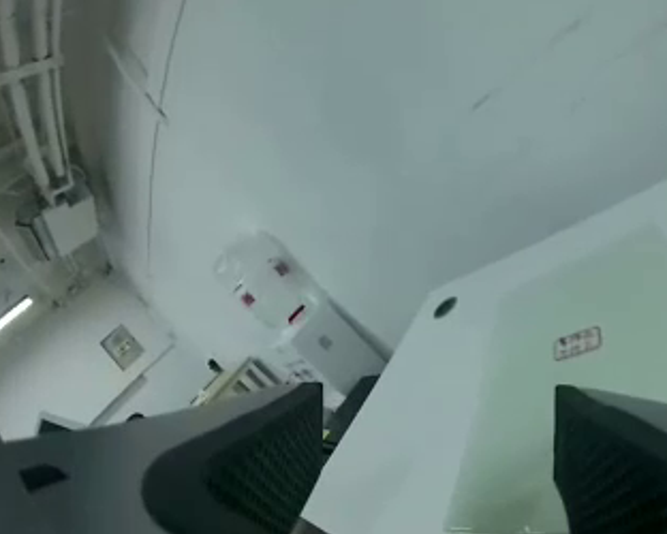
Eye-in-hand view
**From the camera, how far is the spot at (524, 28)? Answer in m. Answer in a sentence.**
Its depth is about 0.462 m.

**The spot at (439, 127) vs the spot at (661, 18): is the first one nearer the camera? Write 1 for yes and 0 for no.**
0

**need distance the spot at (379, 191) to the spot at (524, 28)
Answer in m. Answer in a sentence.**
The distance is about 0.611 m.

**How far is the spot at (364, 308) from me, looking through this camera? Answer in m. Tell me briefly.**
Approximately 1.423 m.

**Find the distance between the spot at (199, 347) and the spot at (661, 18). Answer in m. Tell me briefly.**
4.797 m or so.

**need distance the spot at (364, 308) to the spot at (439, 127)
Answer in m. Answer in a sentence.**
It comes to 0.888 m.

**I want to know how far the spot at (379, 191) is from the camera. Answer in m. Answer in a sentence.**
It's about 0.973 m away.

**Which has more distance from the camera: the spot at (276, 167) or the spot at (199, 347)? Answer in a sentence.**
The spot at (199, 347) sits farther back.

